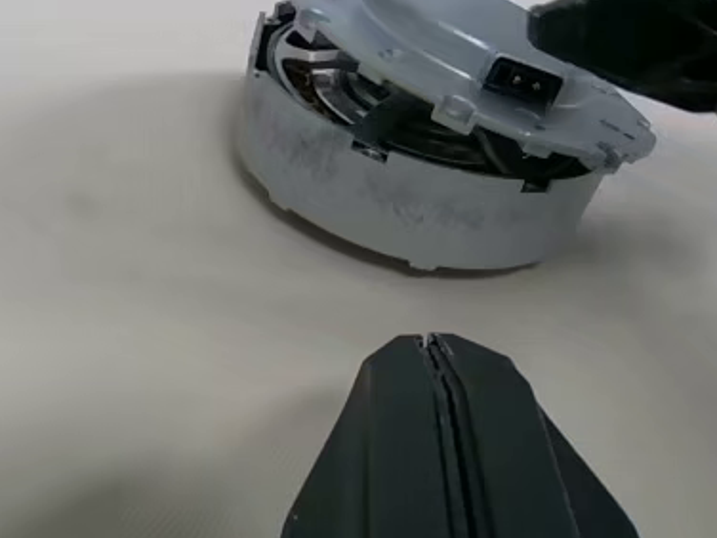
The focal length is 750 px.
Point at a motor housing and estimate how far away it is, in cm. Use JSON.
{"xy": [382, 182], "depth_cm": 15.6}
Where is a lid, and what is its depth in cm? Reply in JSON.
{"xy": [489, 39], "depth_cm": 15.4}
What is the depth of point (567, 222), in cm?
17.5
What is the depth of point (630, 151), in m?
0.163
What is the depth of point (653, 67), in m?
0.117
